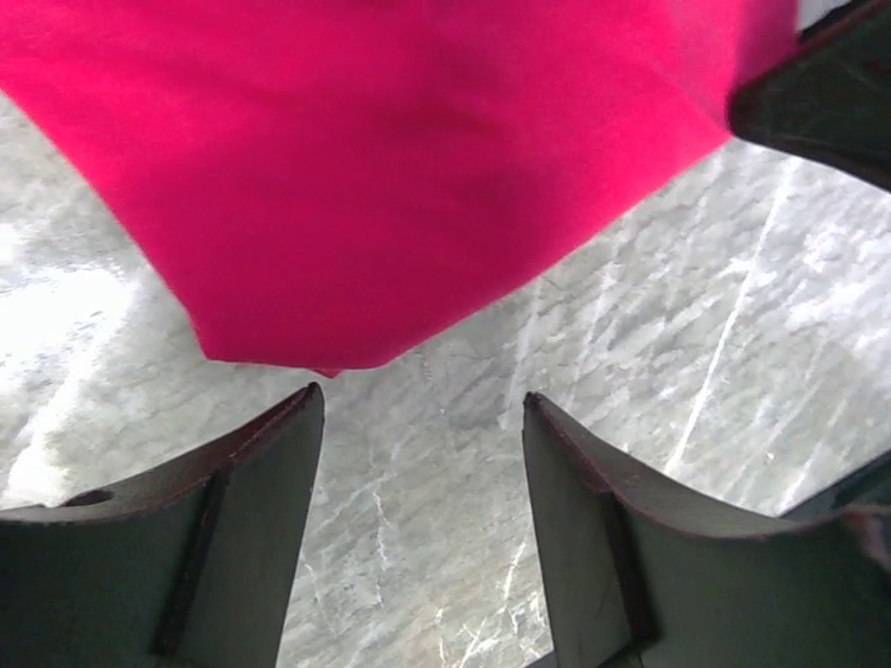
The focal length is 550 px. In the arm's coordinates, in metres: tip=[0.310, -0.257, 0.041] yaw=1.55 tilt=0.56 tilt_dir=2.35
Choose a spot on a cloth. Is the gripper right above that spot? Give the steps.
Cloth: at (338, 174)
Spot straight below the gripper: (387, 351)
Error right in the image ≈ -0.016 m
Error up in the image ≈ 0.060 m
Image right, in the arm's axes = (cos(yaw), sin(yaw)) = (cos(1.55), sin(1.55)) = (0.021, 1.000)
Image up, in the arm's axes = (-sin(yaw), cos(yaw)) = (-1.000, 0.021)
Move = error right × image right + error up × image up = -0.016 × (0.021, 1.000) + 0.060 × (-1.000, 0.021) = (-0.060, -0.015) m
New position = tip + move = (0.310, -0.257) + (-0.060, -0.015) = (0.250, -0.272) m
Length of the move = √((-0.060)² + (-0.015)²) = 0.062 m
Lined up (within 0.02 m)? 0.062 ≥ 0.02, so no
